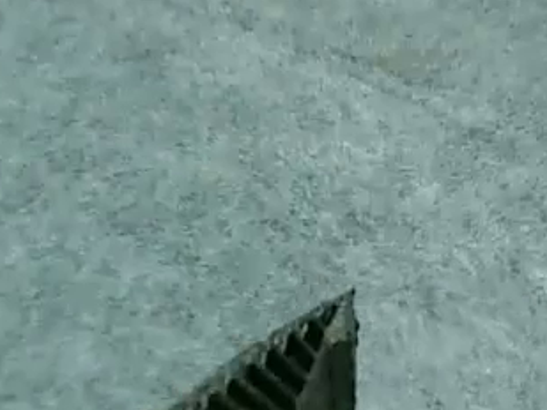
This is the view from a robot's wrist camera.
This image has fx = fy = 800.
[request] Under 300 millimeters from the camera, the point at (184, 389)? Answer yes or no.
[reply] yes
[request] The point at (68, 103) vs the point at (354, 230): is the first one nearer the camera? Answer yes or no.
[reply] no
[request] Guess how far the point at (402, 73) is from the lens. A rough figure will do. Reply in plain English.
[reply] Roughly 239 millimeters.
